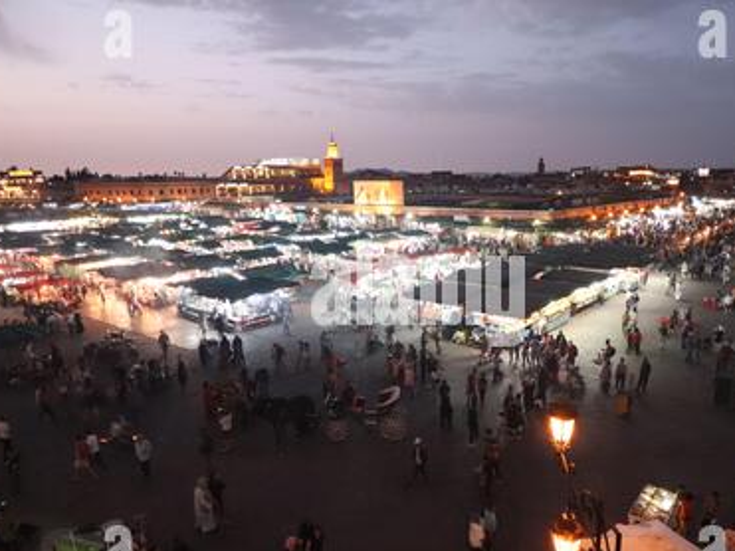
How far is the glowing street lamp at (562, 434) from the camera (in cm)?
525.8
